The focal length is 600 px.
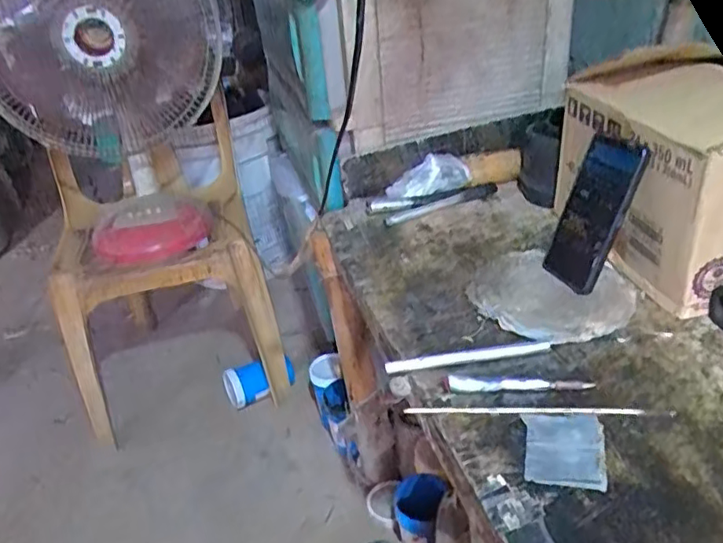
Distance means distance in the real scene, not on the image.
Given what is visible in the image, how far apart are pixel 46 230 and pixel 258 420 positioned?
1.119 m

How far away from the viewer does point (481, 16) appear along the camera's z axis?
2.898 feet

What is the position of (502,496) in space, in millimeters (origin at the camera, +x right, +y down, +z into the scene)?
(107, 171, 454)

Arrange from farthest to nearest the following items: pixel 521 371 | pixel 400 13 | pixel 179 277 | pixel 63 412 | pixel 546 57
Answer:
pixel 63 412 → pixel 179 277 → pixel 546 57 → pixel 400 13 → pixel 521 371

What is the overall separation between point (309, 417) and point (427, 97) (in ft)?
2.319

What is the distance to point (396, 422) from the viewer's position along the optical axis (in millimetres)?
1089

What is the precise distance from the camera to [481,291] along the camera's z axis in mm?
684

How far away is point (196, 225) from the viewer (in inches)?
46.23

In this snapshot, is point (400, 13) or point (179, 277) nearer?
point (400, 13)

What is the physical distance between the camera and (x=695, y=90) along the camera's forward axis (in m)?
0.615

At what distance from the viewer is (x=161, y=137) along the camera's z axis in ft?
3.598

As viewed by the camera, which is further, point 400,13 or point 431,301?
point 400,13

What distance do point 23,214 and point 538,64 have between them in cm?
227.0

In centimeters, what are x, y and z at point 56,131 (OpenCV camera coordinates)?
(-57.5, -26.4, 112.6)

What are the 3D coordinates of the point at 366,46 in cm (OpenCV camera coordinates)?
(0.7, -31.8, 84.4)

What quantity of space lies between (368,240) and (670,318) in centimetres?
38.4

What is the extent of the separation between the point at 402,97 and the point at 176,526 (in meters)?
0.851

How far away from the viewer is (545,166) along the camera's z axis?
789 millimetres

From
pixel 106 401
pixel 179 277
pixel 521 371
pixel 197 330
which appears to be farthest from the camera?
pixel 197 330

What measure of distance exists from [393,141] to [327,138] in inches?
4.01

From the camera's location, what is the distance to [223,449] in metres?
1.263

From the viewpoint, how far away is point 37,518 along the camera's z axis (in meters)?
1.123

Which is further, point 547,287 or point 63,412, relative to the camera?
point 63,412
